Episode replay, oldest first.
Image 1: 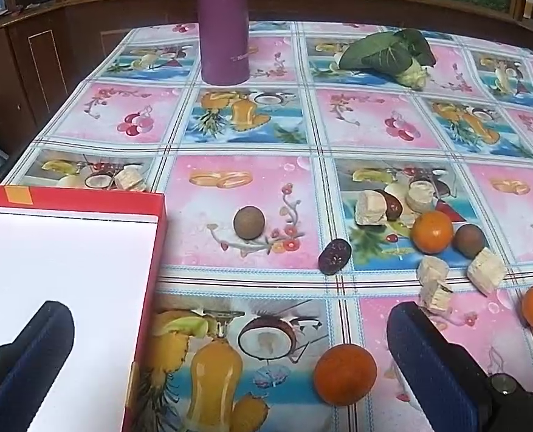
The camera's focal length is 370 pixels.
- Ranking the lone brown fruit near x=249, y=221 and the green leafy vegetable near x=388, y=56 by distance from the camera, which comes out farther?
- It would be the green leafy vegetable.
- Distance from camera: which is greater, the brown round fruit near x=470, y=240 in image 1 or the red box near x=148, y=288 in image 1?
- Looks like the brown round fruit.
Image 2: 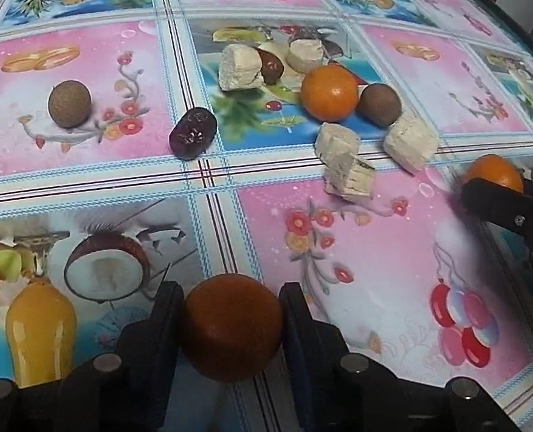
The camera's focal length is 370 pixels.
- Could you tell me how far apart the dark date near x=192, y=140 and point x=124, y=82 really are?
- Approximately 6.9 centimetres.
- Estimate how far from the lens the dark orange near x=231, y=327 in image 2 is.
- That's 10.1 centimetres.
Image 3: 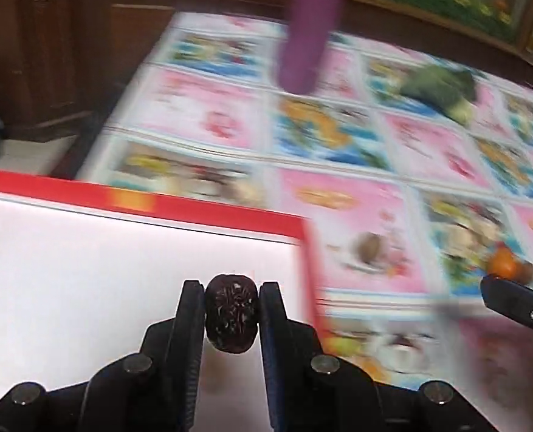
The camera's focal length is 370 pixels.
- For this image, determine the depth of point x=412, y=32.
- I'd say 119.3 centimetres.
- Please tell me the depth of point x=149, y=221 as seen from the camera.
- Estimated at 25.8 centimetres.
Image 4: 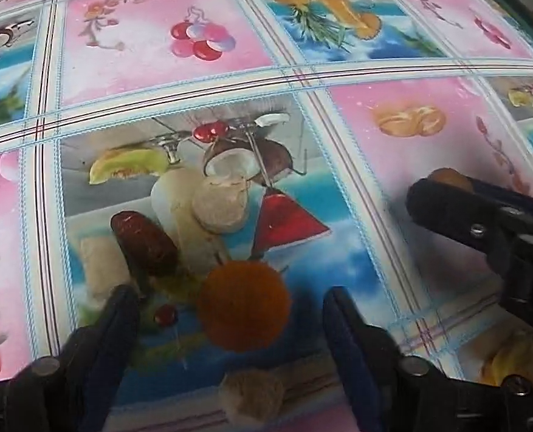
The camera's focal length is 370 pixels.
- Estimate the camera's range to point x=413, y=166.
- Estimated at 18.6 centimetres.
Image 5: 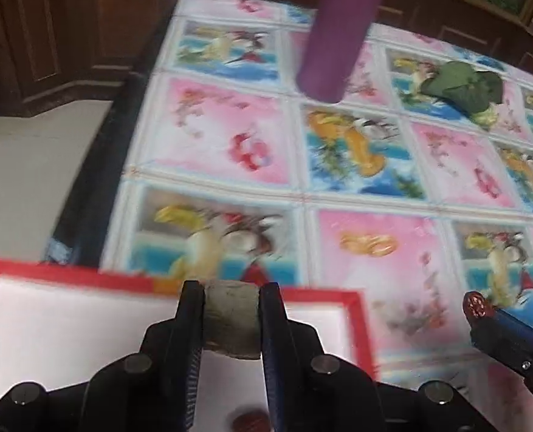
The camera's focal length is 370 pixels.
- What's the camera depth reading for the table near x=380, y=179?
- Depth: 36.1 centimetres.
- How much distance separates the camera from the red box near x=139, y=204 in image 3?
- That's 24.8 centimetres.
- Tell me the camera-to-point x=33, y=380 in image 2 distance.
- About 10.4 centimetres from the camera.
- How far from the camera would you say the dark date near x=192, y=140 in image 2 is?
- Estimated at 16.1 centimetres.
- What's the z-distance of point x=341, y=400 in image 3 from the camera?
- Roughly 7.0 centimetres from the viewpoint.
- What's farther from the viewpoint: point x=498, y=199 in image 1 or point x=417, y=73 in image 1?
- Point x=417, y=73 in image 1, by depth.
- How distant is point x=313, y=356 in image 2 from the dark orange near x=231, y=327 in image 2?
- Close to 2.6 centimetres.
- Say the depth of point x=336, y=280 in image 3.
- Its depth is about 27.1 centimetres.
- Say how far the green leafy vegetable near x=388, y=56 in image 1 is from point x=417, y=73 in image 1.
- Best guess: 4.8 centimetres.
